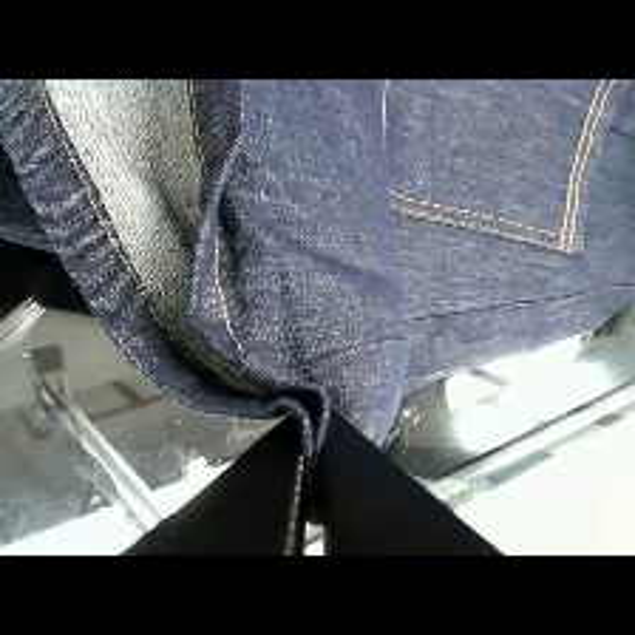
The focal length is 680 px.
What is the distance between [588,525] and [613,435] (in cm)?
6.2

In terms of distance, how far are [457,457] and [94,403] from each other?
0.649 feet

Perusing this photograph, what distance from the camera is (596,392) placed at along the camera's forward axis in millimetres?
412

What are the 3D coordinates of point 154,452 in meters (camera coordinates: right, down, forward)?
(-0.052, 0.045, 0.248)

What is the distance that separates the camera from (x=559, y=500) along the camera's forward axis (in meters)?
0.417

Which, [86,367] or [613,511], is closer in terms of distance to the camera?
[86,367]

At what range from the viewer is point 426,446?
1.098 feet

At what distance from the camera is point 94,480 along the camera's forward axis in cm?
23.8

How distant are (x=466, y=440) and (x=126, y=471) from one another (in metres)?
0.184

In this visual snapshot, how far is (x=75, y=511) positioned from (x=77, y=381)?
0.157ft

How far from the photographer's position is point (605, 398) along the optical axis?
421mm

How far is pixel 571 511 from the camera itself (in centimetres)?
42.7

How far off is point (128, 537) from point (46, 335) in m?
0.084

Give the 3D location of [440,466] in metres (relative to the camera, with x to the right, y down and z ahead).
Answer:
(0.073, 0.070, 0.345)

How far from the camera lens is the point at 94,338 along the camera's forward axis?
22.5cm

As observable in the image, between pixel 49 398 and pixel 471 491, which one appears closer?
pixel 49 398

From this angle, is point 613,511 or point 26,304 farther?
point 613,511

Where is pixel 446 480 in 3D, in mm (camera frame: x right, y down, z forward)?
(77, 78, 350)

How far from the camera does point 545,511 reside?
1.347ft

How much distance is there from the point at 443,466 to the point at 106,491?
0.581 ft

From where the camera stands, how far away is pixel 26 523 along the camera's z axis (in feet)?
0.746
